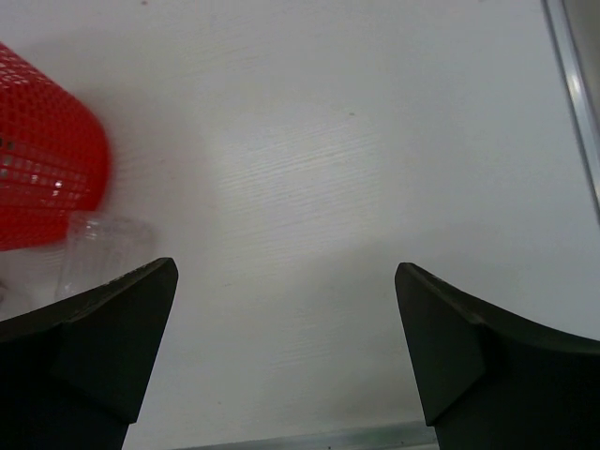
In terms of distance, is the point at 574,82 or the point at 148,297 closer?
the point at 148,297

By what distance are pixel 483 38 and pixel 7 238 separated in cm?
46.7

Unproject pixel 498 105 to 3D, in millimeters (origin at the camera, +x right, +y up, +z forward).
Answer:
(186, 118, 342)

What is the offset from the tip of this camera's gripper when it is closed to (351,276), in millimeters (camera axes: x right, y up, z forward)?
(55, -27, 204)

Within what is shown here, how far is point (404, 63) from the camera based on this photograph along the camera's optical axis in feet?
1.171

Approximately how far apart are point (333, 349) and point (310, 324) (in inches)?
1.24

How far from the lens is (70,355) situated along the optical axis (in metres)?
0.083

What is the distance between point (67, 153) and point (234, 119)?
15.9cm

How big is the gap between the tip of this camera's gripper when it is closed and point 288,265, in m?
0.215

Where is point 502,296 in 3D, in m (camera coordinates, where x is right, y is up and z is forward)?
(0.185, -0.060, 0.332)

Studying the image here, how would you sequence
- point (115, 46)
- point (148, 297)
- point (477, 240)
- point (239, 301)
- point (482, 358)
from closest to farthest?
point (482, 358) < point (148, 297) < point (477, 240) < point (239, 301) < point (115, 46)

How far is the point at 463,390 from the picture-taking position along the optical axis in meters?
0.088

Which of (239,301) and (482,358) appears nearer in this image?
(482,358)

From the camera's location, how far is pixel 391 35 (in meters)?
0.361

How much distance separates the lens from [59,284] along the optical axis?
399 mm

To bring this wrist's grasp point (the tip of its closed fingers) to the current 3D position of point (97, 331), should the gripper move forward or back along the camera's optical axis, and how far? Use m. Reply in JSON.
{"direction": "back", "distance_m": 0.056}

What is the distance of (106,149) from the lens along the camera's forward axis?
39.3cm

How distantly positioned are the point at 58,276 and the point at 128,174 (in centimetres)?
13.8

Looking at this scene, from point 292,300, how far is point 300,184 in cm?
11.5

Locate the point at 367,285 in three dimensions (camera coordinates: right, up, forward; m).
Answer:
(0.064, -0.052, 0.351)

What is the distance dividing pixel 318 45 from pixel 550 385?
1.245 feet

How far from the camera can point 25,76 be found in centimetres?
30.2

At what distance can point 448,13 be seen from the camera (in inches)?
13.91

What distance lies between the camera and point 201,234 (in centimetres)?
37.9

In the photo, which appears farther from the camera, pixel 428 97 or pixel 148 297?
pixel 428 97

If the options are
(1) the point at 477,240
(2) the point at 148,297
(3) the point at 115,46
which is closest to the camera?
(2) the point at 148,297

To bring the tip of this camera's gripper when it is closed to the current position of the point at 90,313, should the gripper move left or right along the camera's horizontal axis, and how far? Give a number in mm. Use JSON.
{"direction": "left", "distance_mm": 46}
